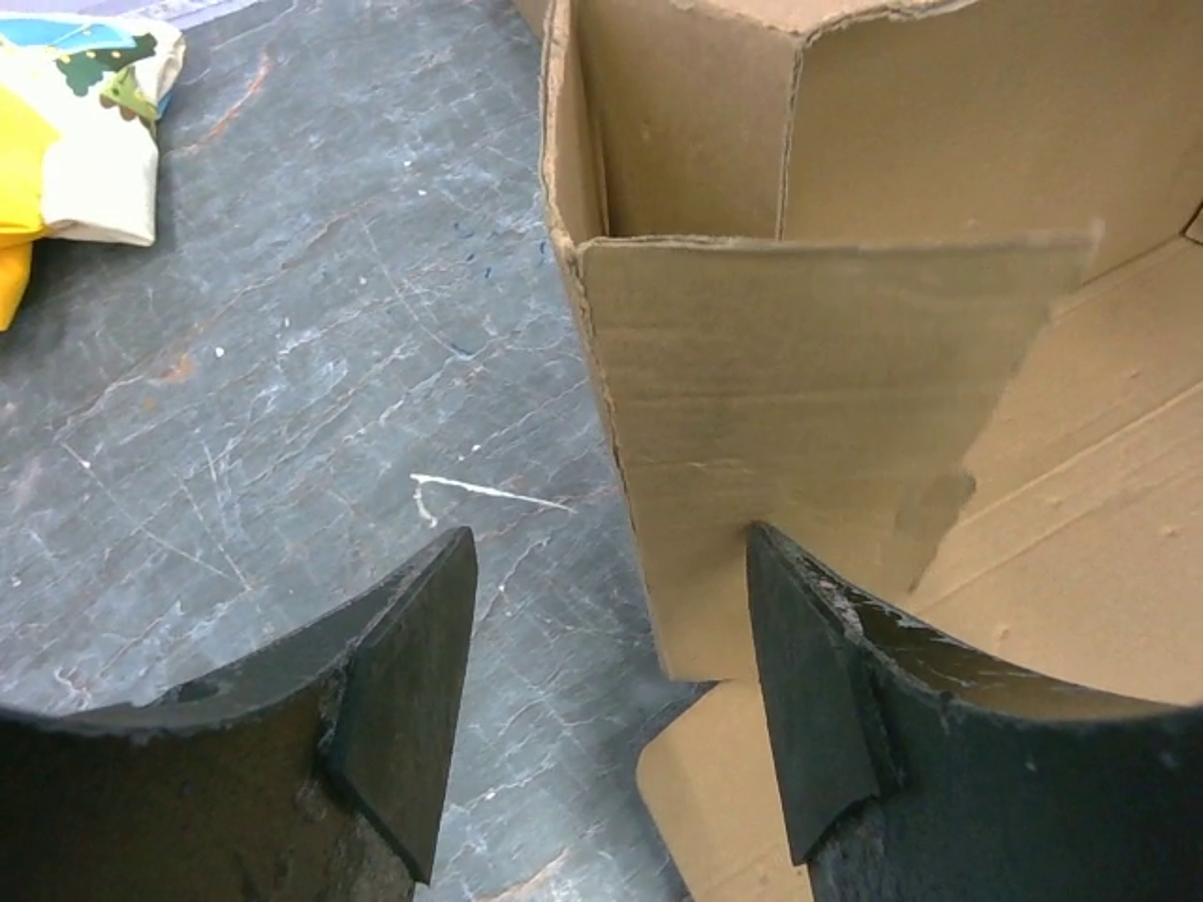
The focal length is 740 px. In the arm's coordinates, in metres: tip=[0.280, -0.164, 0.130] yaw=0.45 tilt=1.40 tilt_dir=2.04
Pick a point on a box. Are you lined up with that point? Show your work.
Box: pixel (1008, 461)
Spot straight below the gripper: (644, 674)
Error right in the picture: about 0.134 m
Error up in the picture: about 0.068 m
Picture right, in the arm's axes = (cos(yaw), sin(yaw)) = (cos(0.45), sin(0.45)) = (0.900, 0.435)
Picture up, in the arm's axes = (-sin(yaw), cos(yaw)) = (-0.435, 0.900)
Move = error right * picture right + error up * picture up = 0.134 * (0.900, 0.435) + 0.068 * (-0.435, 0.900) = (0.091, 0.119) m
Target = tip + move = (0.280, -0.164) + (0.091, 0.119) = (0.371, -0.045) m
Distance to move = sqrt(0.091^2 + 0.119^2) = 0.150 m
Lined up (within 0.02 m)? 0.150 >= 0.02, so no
